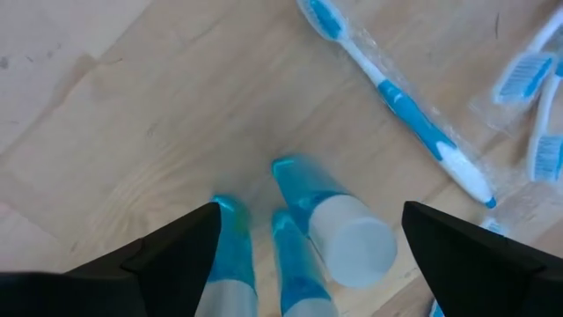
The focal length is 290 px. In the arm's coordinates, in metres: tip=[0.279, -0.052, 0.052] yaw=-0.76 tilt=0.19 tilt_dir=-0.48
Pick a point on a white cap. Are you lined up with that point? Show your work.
White cap: pixel (353, 238)
Going straight down, the gripper lands at: (310, 210)
Error right in the image ≈ 0.004 m
Error up in the image ≈ 0.006 m (measured in the arm's xy plane; from this camera angle, the point appears below the landing spot)
Image right, in the arm's axes = (cos(yaw), sin(yaw)) = (cos(-0.76), sin(-0.76)) = (0.725, -0.689)
Image up, in the arm's axes = (-sin(yaw), cos(yaw)) = (0.689, 0.725)
Move = error right * image right + error up * image up = 0.004 * (0.725, -0.689) + 0.006 * (0.689, 0.725) = (0.007, 0.002) m
New position = tip + move = (0.279, -0.052) + (0.007, 0.002) = (0.286, -0.050) m
Length of the move = sqrt(0.007^2 + 0.002^2) = 0.007 m
Lined up (within 0.02 m)? 0.007 < 0.02, so yes
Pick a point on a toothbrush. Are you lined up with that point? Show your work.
Toothbrush: pixel (544, 159)
Going straight down, the gripper lands at: (310, 210)
Error right in the image ≈ 0.158 m
Error up in the image ≈ 0.000 m
Image right, in the arm's axes = (cos(yaw), sin(yaw)) = (cos(-0.76), sin(-0.76)) = (0.725, -0.689)
Image up, in the arm's axes = (-sin(yaw), cos(yaw)) = (0.689, 0.725)
Move = error right * image right + error up * image up = 0.158 * (0.725, -0.689) + 0.000 * (0.689, 0.725) = (0.115, -0.109) m
New position = tip + move = (0.279, -0.052) + (0.115, -0.109) = (0.394, -0.161) m
Length of the move = sqrt(0.115^2 + (-0.109)^2) = 0.158 m
Lined up (within 0.02 m)? 0.158 >= 0.02, so no
